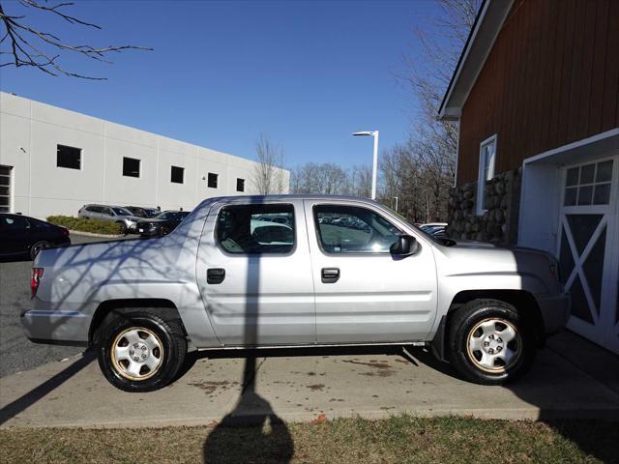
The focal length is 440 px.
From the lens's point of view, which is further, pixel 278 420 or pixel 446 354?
pixel 446 354

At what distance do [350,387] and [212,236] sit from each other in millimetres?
1965

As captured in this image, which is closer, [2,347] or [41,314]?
[41,314]

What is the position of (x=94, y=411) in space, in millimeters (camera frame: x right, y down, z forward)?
(-1878, 1565, 3812)

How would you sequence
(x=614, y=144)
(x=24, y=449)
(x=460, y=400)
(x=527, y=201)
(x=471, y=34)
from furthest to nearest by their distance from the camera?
(x=471, y=34) > (x=527, y=201) > (x=614, y=144) > (x=460, y=400) > (x=24, y=449)

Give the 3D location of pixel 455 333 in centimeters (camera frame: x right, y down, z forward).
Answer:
(137, 96, 412)

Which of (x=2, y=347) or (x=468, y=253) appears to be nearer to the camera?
(x=468, y=253)

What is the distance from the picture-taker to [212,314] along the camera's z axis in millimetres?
4062

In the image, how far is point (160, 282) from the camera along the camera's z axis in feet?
13.2

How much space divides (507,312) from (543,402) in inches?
31.8

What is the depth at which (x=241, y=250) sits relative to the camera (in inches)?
166

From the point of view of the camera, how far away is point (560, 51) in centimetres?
622

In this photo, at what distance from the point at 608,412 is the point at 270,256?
10.4 ft

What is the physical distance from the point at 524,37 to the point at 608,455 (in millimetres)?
6954

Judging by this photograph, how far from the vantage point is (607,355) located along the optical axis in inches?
201

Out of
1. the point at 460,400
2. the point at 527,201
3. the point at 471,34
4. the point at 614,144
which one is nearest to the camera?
the point at 460,400

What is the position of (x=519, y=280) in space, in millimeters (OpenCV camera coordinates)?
(1993, 463, 4141)

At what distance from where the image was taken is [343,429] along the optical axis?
343 cm

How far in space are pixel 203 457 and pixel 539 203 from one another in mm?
6146

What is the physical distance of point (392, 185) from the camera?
41.0m

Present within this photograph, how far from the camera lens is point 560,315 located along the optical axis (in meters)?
4.20

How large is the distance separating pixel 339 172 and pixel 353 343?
51.4m

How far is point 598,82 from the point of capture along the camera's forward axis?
5180mm
